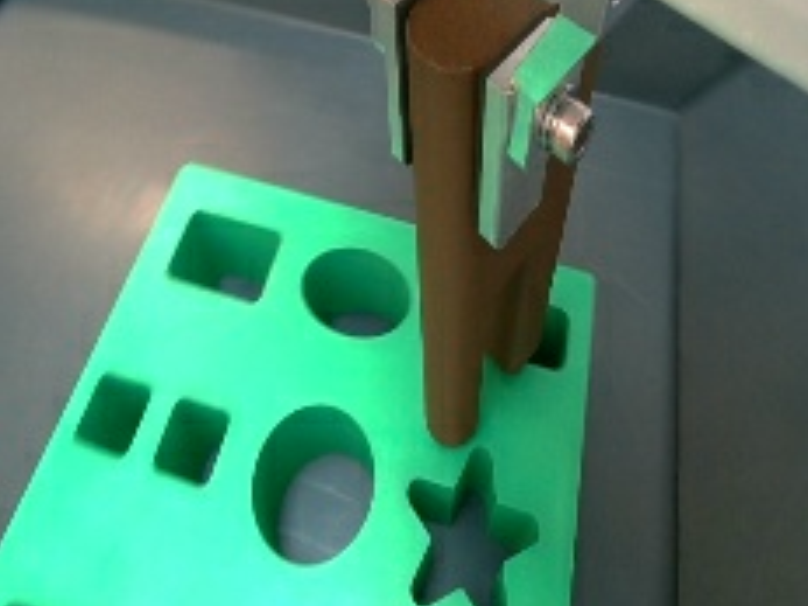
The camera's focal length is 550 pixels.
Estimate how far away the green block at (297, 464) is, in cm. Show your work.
Actual size ≈ 23.2 cm
Endpoints: (49, 444), (575, 487)
Size in the image = √((575 − 49)² + (487 − 444)²) = 528 px
Distance = focal length × actual size ÷ size in the image = 550 × 23.2 ÷ 528 = 24.2 cm
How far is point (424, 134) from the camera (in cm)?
12.7
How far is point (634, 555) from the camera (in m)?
0.274
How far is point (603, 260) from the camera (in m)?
0.346
